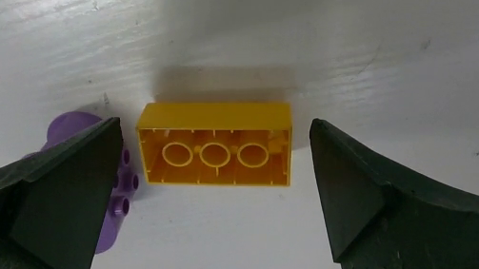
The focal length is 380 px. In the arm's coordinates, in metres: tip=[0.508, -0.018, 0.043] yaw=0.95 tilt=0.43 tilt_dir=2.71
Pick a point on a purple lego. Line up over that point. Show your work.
Purple lego: at (69, 124)
Spot straight below the gripper: (216, 116)
Offset right in the image: about -0.070 m
Offset up in the image: about -0.013 m
Image right, in the arm's axes = (cos(yaw), sin(yaw)) = (cos(0.95), sin(0.95)) = (0.582, 0.813)
Image up, in the arm's axes = (-sin(yaw), cos(yaw)) = (-0.813, 0.582)
Move = offset right * image right + offset up * image up = -0.070 * (0.582, 0.813) + (-0.013) * (-0.813, 0.582) = (-0.030, -0.064) m
Target = tip + move = (0.508, -0.018) + (-0.030, -0.064) = (0.478, -0.082) m
Distance to move = sqrt((-0.030)^2 + (-0.064)^2) = 0.071 m
Already lined up (within 0.02 m)? 0.071 >= 0.02, so no
